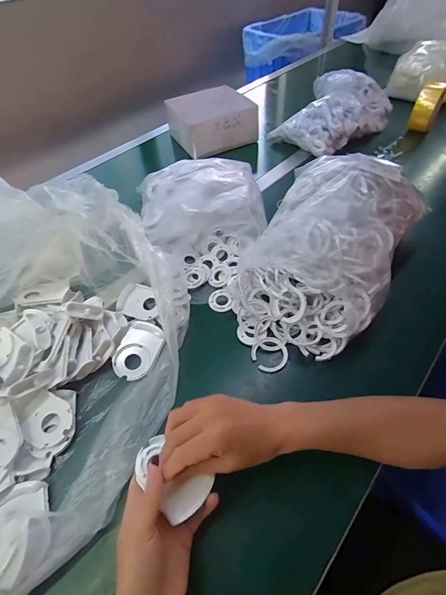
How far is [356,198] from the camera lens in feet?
1.511

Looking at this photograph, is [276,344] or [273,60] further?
[273,60]

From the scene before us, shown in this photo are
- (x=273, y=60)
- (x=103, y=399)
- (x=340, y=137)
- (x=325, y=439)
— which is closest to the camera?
(x=325, y=439)

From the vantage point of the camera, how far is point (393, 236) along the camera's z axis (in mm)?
464

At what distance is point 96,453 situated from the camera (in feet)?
1.219

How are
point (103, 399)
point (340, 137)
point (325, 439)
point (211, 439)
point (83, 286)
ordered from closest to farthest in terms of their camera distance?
point (211, 439)
point (325, 439)
point (103, 399)
point (83, 286)
point (340, 137)

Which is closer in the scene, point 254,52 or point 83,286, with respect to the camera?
point 83,286

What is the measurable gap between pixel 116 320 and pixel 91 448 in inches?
6.73

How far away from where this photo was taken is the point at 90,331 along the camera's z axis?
0.452 metres

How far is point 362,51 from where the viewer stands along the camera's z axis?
60.30 inches

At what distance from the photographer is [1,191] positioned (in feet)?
1.515

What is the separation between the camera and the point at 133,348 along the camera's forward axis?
1.490 ft

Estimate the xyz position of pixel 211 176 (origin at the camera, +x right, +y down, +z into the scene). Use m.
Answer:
(-0.021, -0.234, 0.597)

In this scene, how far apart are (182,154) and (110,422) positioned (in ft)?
2.658

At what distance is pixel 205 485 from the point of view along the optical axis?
0.310m

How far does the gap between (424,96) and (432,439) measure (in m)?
0.860

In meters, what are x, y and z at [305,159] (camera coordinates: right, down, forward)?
(0.222, -0.369, 0.824)

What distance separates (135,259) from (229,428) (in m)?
0.317

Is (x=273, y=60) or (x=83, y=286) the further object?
(x=273, y=60)

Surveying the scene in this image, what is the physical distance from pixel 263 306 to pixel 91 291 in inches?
12.02

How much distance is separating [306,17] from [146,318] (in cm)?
226.5

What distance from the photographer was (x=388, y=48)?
1274 mm

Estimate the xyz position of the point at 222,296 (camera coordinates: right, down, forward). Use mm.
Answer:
(0, -1, 526)
